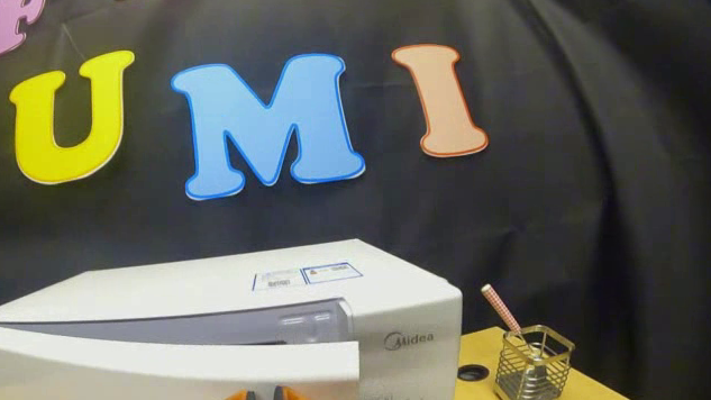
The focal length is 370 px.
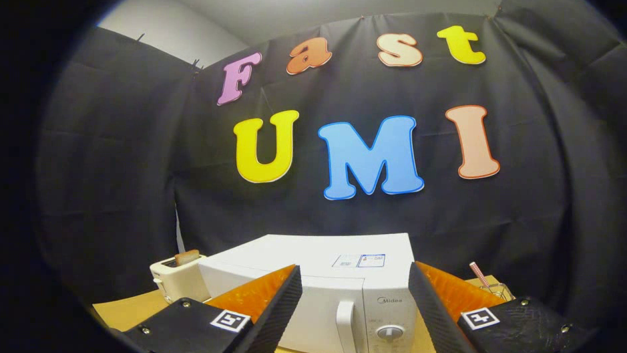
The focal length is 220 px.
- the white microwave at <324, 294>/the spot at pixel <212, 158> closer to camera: the white microwave at <324, 294>
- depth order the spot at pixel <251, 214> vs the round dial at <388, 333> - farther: the spot at pixel <251, 214>
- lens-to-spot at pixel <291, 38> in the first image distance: 692 mm
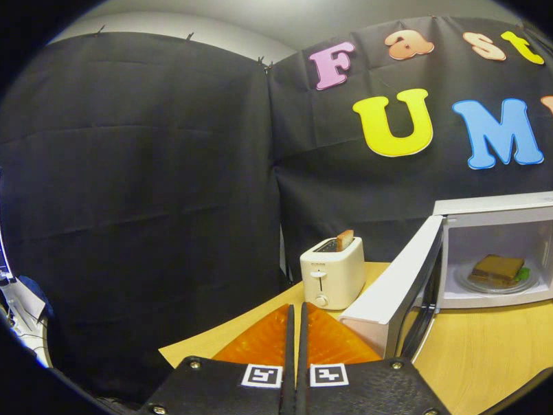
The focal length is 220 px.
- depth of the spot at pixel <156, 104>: 711 mm
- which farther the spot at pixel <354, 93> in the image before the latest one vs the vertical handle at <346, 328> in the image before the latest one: the spot at pixel <354, 93> in the image before the latest one
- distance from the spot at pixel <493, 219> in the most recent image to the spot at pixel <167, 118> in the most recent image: 1037 mm
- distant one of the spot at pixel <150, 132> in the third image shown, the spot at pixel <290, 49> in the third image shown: the spot at pixel <290, 49> in the third image shown
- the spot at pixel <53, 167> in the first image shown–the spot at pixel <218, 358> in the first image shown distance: 705 mm
